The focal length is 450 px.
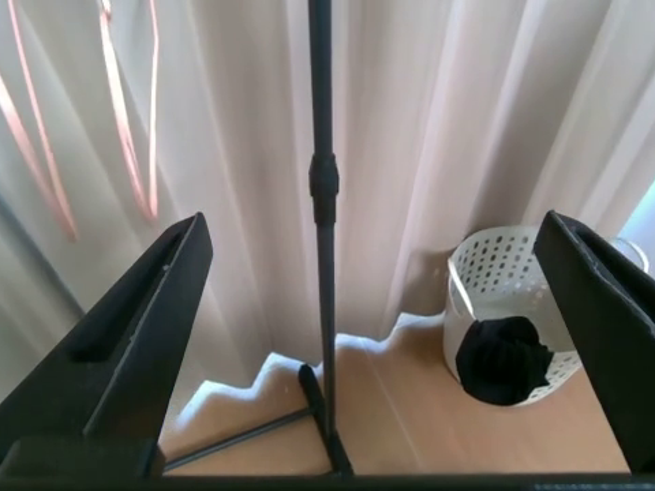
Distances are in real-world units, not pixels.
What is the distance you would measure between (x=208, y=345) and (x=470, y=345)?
1.859ft

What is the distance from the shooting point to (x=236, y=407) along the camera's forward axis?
1.157 metres

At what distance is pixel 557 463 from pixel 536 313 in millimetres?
399

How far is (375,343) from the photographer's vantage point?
4.210ft

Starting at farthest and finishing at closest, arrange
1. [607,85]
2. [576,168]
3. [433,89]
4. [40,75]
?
[576,168] → [607,85] → [433,89] → [40,75]

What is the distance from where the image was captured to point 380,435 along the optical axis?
110.1cm

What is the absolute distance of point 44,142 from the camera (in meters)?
0.559

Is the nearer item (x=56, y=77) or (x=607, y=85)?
(x=56, y=77)

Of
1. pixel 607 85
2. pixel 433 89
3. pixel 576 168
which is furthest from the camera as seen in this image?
pixel 576 168

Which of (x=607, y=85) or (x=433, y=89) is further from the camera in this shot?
(x=607, y=85)

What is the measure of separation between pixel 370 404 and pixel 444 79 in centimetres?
81.9

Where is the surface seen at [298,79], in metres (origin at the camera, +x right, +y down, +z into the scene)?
(-0.039, -0.222, 0.598)

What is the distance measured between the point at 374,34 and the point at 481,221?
603 mm

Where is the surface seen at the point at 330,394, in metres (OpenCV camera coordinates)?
(0.007, 0.298, 0.893)

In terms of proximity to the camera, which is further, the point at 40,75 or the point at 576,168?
the point at 576,168

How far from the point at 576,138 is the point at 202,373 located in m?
1.021

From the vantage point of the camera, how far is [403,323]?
132.2cm

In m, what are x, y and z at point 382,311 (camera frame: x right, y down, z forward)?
(0.142, 0.169, 1.149)

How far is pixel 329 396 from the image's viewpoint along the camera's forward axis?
89.0 cm

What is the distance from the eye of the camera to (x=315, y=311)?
1.009m

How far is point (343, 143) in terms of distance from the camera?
80.1cm

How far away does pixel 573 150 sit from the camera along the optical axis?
979 mm

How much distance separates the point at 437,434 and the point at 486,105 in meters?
0.786
